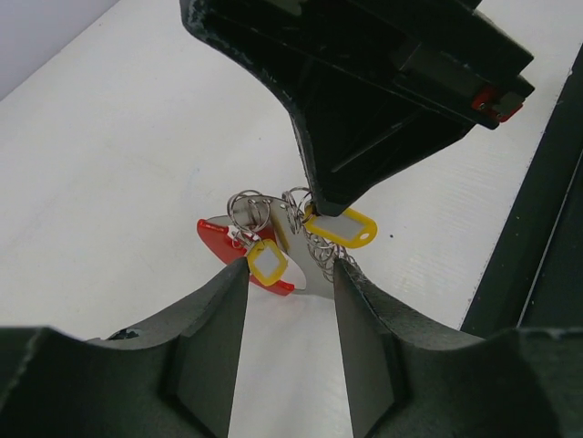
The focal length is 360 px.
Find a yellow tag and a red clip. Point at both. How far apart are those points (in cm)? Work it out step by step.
Yellow tag: at (266, 259), depth ≈ 21.9 cm
Red clip: at (213, 234), depth ≈ 23.3 cm
Difference across the image ≈ 3.8 cm
Depth difference = 23.3 - 21.9 = 1.4 cm
Total distance = sqrt(difference across the image^2 + depth difference^2) = sqrt(3.8^2 + 1.4^2) = 4.0 cm
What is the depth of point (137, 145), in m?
0.439
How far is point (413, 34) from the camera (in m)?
0.083
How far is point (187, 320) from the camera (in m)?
0.084
